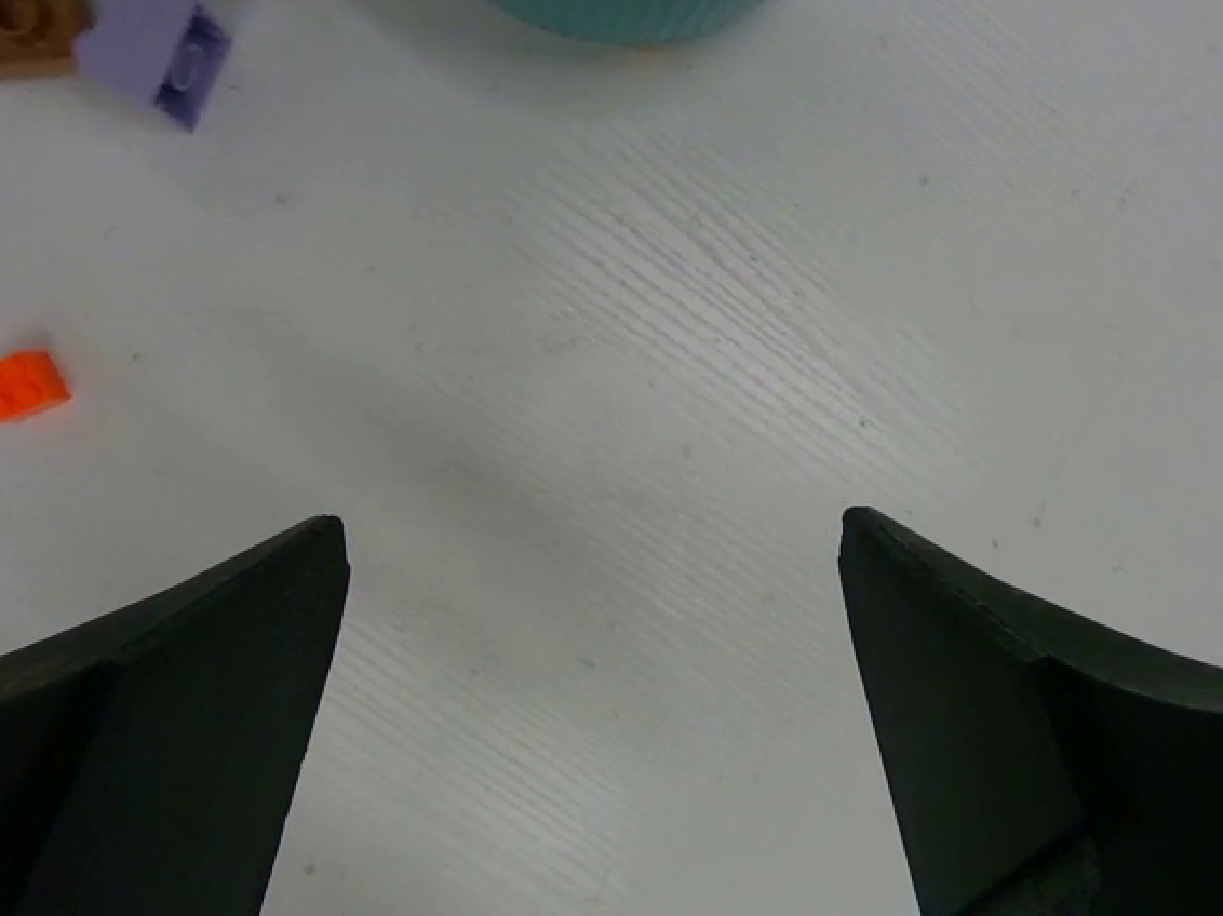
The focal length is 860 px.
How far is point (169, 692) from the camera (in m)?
0.091
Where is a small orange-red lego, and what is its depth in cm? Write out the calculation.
Position in the image: (20, 383)
Edges: (9, 358), (33, 413)
Apparent size = sqrt((33 - 9)**2 + (413 - 358)**2) = 60 px
Actual size ~ 1.7 cm
Distance = focal length * actual size / apparent size = 860 * 1.7 / 60 = 24.4 cm
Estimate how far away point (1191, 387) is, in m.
0.302
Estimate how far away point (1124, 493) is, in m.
0.301
